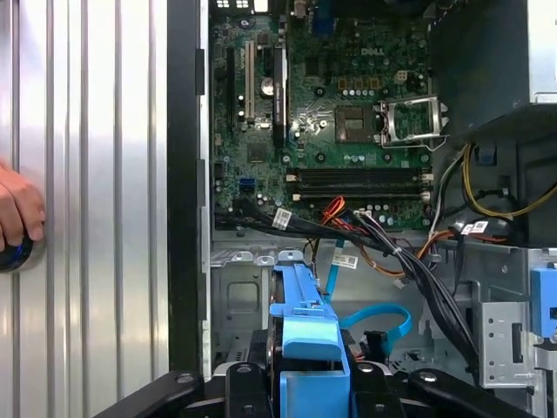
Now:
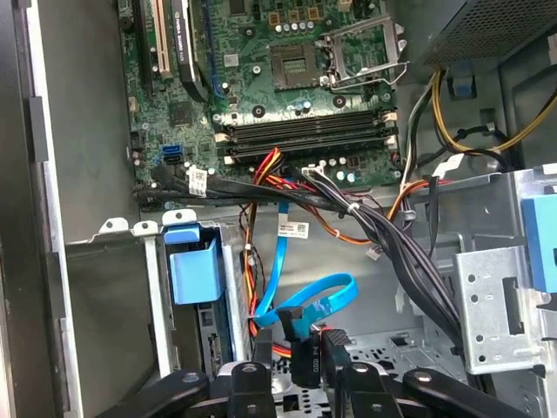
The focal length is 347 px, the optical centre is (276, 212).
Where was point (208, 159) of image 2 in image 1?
[275, 192]
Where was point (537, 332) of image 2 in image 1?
[531, 363]
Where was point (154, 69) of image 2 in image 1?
[240, 113]
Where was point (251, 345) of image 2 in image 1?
hidden
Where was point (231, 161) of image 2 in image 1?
[298, 198]
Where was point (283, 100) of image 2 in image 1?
[341, 151]
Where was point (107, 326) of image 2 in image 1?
hidden
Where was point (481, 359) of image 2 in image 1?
[491, 378]
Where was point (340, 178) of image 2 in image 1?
[382, 220]
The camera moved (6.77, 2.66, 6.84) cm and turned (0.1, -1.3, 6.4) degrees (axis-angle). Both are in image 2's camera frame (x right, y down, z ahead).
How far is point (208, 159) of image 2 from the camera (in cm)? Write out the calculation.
Match in image 1: (275, 192)
Lens distortion: small
With the camera's turn undone = (275, 192) rotated by (-0.1, 1.3, -6.4) degrees = (281, 192)
Shift in x = 281 − 208 = 73 px
Pixels from centre = 281 − 276 = 5 px
Depth = (focal length × move right − pixels from centre × move ahead) ÷ shift = (347 × 6.77 − 5 × 6.84) ÷ 73 = (2349.19 − 34.2) ÷ 73 = 2314.99 ÷ 73 = 31.7 cm
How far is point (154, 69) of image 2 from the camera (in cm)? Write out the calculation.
Match in image 1: (240, 113)
Lens distortion: small
With the camera's turn undone = (240, 113) rotated by (-0.1, 1.3, -6.4) degrees = (237, 118)
Shift in x = 237 − 154 = 83 px
Pixels from centre = 237 − 276 = -39 px
Depth = (focal length × move right − pixels from centre × move ahead) ÷ shift = (347 × 6.77 − (-39) × 6.84) ÷ 83 = (2349.19 − (-266.76)) ÷ 83 = 2615.95 ÷ 83 = 31.5 cm
